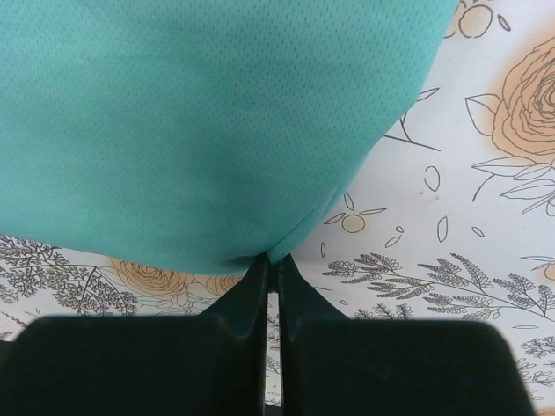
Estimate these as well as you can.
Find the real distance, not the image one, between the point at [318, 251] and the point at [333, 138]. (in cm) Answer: 5.8 centimetres.
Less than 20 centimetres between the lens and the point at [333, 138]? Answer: Yes.
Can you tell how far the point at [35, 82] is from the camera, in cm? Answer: 10.1 centimetres.
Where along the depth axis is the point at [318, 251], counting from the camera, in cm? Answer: 14.8 centimetres.
